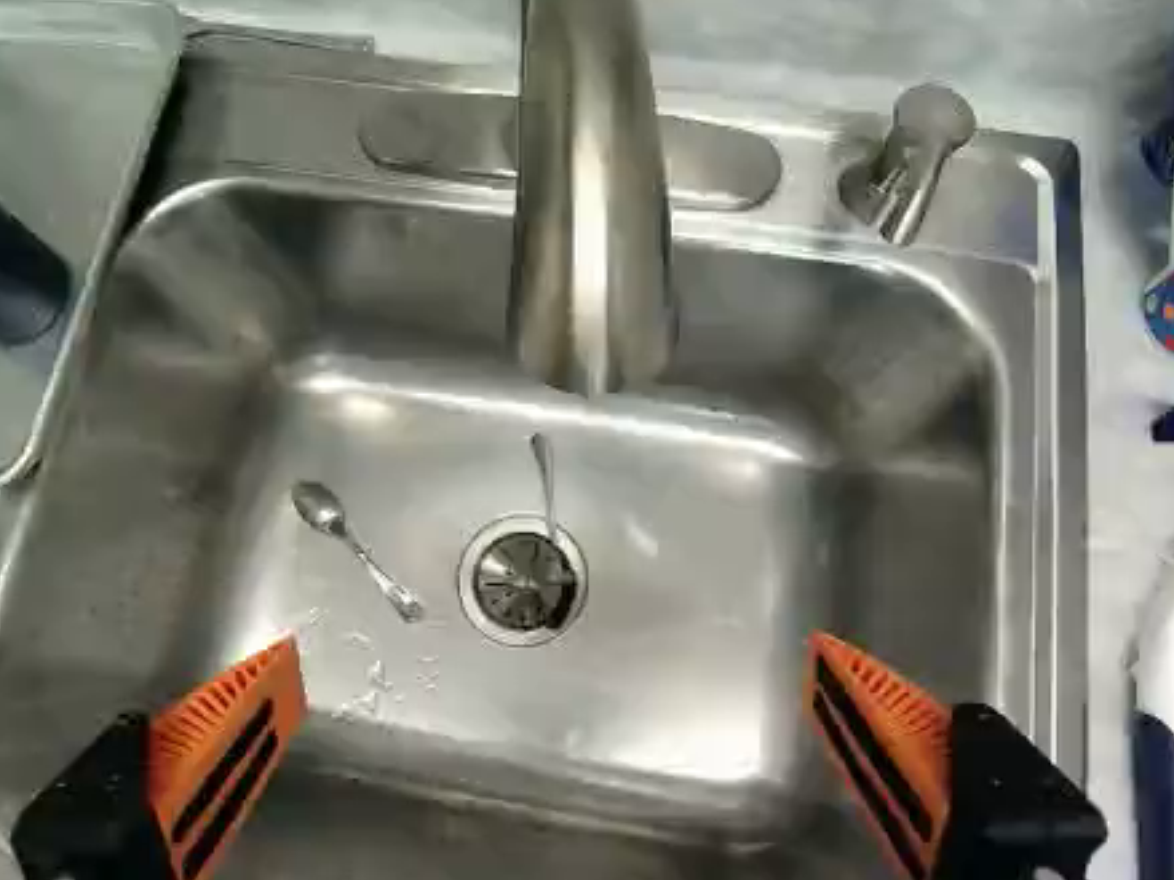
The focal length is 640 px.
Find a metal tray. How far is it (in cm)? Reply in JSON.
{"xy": [38, 92], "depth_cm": 42.1}
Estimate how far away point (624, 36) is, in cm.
16.9
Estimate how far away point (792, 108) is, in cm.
40.0
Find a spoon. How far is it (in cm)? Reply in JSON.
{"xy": [319, 506], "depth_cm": 56.6}
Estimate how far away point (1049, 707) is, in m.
0.318
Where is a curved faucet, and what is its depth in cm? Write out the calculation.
Pixel: (592, 316)
Opposite edges: (518, 116), (655, 115)
Apparent span = √((655 − 518)² + (116 − 115)²) = 137 px
True span ≈ 3.7 cm
Distance from the camera = focal length × true span / apparent span = 640 × 3.7 / 137 = 17.3 cm
